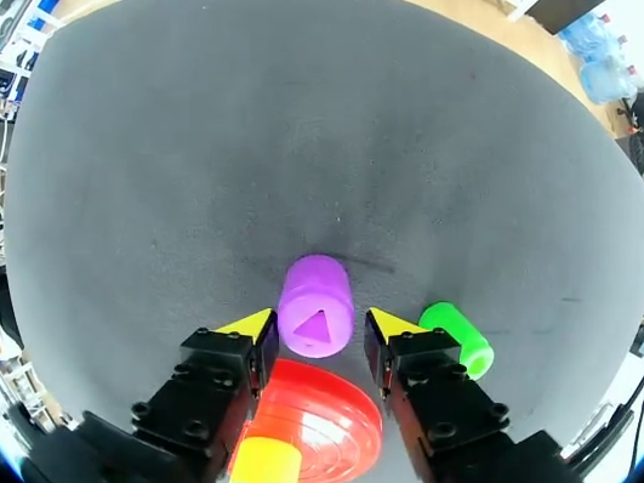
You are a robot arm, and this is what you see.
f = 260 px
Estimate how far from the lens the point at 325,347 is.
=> 9.5 centimeters
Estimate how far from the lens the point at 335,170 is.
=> 13.6 centimeters
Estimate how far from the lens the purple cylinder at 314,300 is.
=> 9.5 centimeters
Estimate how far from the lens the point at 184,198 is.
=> 14.0 centimeters
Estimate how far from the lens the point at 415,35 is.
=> 11.9 centimeters
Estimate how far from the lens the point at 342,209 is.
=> 13.9 centimeters
